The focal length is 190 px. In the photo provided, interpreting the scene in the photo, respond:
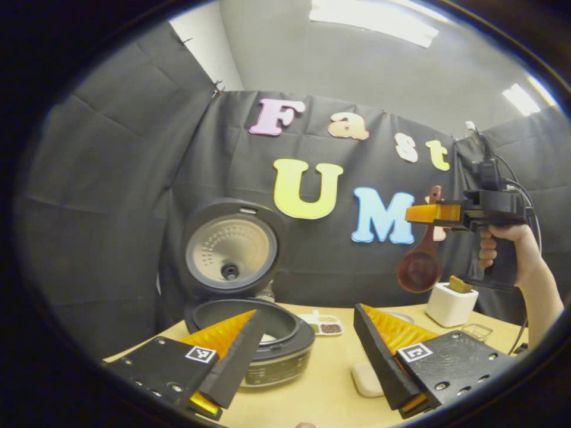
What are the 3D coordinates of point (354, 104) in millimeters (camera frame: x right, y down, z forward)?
(470, -911, 1092)

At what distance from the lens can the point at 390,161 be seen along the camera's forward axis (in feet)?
3.190

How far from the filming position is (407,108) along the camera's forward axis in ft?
5.787

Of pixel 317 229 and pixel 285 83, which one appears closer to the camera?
pixel 317 229

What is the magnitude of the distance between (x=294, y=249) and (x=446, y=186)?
44.92 inches

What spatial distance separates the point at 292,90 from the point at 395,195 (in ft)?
7.939

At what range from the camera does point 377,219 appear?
89.9 centimetres

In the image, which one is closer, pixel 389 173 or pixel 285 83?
pixel 389 173

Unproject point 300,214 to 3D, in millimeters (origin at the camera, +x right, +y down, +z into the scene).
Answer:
(70, 2, 912)

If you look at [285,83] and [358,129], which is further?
[285,83]

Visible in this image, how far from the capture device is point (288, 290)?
0.843 meters

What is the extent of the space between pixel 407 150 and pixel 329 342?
127.0 cm

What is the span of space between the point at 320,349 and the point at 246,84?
351.6 centimetres

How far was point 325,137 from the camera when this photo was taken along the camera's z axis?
1.022 m

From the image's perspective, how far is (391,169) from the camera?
963 millimetres

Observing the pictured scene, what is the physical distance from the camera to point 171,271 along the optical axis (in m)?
0.806

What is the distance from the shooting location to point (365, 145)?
0.996 metres
